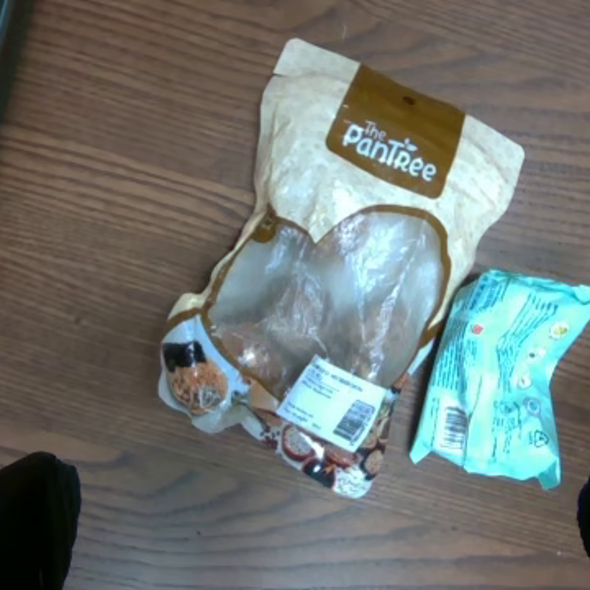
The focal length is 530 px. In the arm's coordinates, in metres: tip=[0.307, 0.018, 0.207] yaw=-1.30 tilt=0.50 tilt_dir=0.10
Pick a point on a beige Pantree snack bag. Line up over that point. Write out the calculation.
Beige Pantree snack bag: pixel (295, 344)
Going straight down, the gripper lands at: (289, 373)
Gap right in the image ≈ 0.003 m
Gap up in the image ≈ 0.015 m
Image right, in the arm's axes = (cos(yaw), sin(yaw)) = (cos(-1.30), sin(-1.30)) = (0.267, -0.964)
Image up, in the arm's axes = (-sin(yaw), cos(yaw)) = (0.964, 0.267)
Move = gap right · image right + gap up · image up = 0.003 · (0.267, -0.964) + 0.015 · (0.964, 0.267) = (0.015, 0.001) m
New position = tip + move = (0.307, 0.018) + (0.015, 0.001) = (0.322, 0.019) m
Distance to move = √(0.015² + 0.001²) = 0.015 m
Lined up before the move (within 0.02 m)? 0.015 < 0.02, so yes
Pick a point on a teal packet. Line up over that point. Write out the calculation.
Teal packet: pixel (517, 320)
Going straight down, the gripper lands at: (289, 373)
Gap right in the image ≈ 0.121 m
Gap up in the image ≈ 0.029 m
Image right, in the arm's axes = (cos(yaw), sin(yaw)) = (cos(-1.30), sin(-1.30)) = (0.267, -0.964)
Image up, in the arm's axes = (-sin(yaw), cos(yaw)) = (0.964, 0.267)
Move = gap right · image right + gap up · image up = 0.121 · (0.267, -0.964) + 0.029 · (0.964, 0.267) = (0.060, -0.109) m
New position = tip + move = (0.307, 0.018) + (0.060, -0.109) = (0.367, -0.091) m
Distance to move = √(0.060² + (-0.109)²) = 0.124 m
Lined up before the move (within 0.02 m)? 0.124 ≥ 0.02, so no
